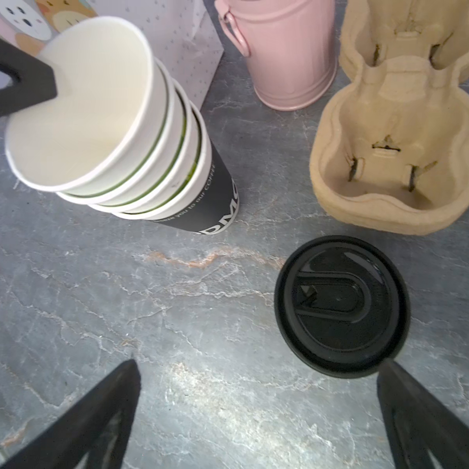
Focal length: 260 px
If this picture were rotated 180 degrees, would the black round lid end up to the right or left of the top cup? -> left
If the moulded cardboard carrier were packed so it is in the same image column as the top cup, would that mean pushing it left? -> yes
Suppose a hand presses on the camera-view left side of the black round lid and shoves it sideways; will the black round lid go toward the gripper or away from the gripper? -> away from the gripper
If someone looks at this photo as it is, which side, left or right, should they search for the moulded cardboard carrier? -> right
